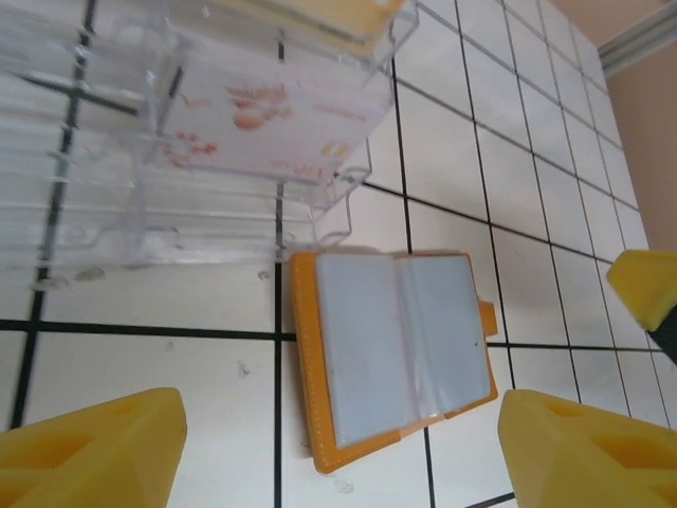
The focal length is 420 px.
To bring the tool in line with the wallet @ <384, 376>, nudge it right.
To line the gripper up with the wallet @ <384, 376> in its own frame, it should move 2.4 cm right and 8.5 cm down.
